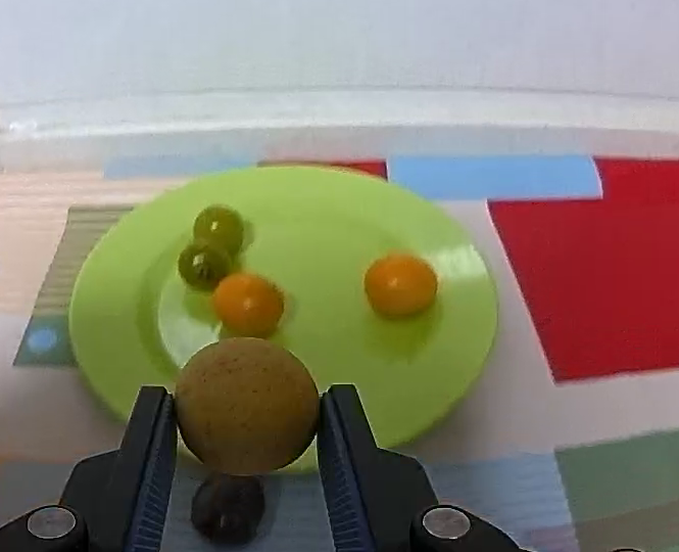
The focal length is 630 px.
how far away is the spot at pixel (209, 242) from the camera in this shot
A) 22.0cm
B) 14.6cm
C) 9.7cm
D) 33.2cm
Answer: D
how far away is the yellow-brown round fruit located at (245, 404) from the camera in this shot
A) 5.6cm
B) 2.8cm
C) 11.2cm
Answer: C
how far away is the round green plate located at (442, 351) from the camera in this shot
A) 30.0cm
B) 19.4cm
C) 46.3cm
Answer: A
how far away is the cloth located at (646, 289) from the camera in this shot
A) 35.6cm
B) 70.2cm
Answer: A
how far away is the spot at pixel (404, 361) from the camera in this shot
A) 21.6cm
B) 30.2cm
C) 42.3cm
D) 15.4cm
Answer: B
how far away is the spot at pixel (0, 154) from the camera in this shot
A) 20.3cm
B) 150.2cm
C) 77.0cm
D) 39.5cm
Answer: D
